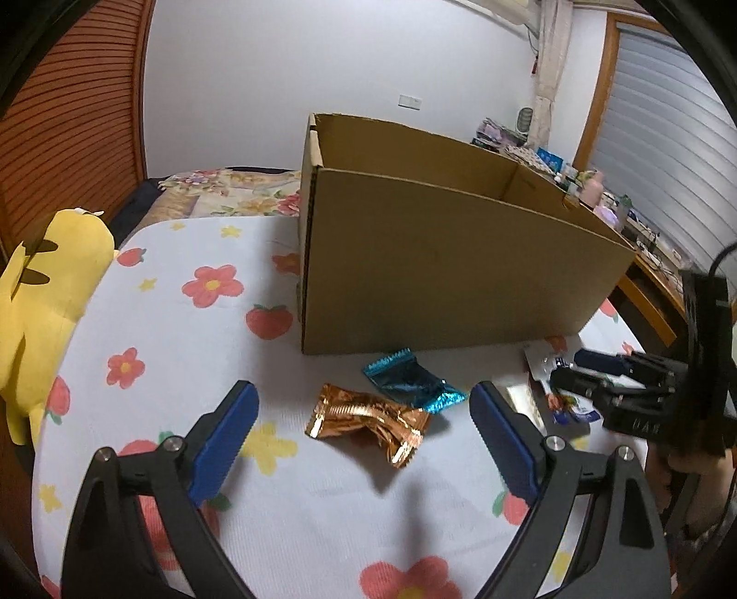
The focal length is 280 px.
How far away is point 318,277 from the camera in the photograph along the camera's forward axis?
136 millimetres

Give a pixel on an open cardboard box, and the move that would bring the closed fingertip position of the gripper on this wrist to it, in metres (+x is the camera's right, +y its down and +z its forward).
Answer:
[442,276], offset (0.042, -0.050, 0.019)

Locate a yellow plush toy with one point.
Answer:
(41, 295)

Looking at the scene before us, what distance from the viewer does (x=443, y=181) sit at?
343mm

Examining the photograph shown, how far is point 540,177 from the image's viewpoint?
11.82 inches

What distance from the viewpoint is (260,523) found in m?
0.10

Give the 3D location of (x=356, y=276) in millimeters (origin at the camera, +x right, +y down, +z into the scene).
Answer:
(-5, -14, 140)

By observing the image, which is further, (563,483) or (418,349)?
(418,349)

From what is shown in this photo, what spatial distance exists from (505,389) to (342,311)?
13.0 centimetres

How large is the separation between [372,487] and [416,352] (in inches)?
4.04

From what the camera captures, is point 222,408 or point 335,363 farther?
point 335,363

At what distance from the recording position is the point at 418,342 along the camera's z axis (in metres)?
0.19

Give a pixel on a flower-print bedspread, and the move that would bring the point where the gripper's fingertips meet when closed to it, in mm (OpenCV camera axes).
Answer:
(184, 322), offset (-133, -22, 47)

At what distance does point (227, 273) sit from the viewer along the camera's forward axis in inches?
8.86

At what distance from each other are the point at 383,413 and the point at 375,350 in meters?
0.06

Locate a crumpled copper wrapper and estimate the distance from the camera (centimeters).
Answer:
[368, 421], 13.6 centimeters

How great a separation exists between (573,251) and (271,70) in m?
1.96

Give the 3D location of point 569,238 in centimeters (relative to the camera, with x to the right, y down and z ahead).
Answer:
(13.0, -4.3, 14.3)

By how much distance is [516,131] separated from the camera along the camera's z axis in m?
1.81

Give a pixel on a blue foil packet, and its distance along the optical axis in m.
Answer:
(410, 384), 0.166 m

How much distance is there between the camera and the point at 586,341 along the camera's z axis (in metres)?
0.26

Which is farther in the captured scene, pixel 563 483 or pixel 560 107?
pixel 560 107
